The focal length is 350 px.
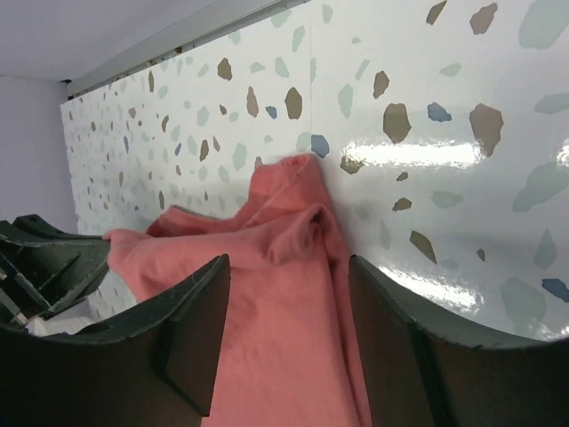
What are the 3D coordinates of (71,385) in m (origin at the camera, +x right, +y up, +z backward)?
(-0.030, -0.023, -0.047)

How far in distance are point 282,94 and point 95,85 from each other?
395 millimetres

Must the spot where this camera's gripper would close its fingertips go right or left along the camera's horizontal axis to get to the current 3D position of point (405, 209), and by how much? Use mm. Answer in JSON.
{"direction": "right", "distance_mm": 57}

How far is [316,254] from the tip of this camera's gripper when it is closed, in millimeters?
48

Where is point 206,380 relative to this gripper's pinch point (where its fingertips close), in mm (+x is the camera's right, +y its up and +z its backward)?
(-25, -31, 43)

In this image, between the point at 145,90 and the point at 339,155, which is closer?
the point at 339,155

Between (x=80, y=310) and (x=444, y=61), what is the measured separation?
2.387 feet

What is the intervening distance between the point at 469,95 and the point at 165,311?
140 millimetres

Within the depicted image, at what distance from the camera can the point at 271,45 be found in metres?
0.22

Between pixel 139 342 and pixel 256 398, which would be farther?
pixel 256 398

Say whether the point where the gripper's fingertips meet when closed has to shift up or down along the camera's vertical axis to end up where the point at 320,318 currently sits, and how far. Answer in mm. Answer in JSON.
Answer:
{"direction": "down", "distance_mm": 38}

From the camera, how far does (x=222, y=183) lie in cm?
28.1

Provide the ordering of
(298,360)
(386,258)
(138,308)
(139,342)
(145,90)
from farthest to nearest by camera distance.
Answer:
(145,90)
(298,360)
(386,258)
(138,308)
(139,342)

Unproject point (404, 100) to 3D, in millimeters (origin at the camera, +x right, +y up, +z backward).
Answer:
(53, 55, -163)

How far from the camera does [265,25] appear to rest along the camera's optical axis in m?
0.22

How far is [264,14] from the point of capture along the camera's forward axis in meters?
0.22

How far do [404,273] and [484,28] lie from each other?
0.367 feet

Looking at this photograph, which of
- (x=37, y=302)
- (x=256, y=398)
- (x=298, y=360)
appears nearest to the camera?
(x=298, y=360)

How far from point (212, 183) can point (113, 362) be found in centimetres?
24.9

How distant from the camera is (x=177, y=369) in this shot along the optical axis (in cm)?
8.0

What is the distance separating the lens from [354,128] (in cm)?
18.5

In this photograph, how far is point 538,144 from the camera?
0.423ft

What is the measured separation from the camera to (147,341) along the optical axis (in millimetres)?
64

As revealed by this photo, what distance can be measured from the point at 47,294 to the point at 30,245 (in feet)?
0.15

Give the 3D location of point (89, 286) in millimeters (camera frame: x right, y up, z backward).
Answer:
(-192, -64, -329)

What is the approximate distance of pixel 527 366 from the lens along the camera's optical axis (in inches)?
1.63

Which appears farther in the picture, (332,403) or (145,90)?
(145,90)
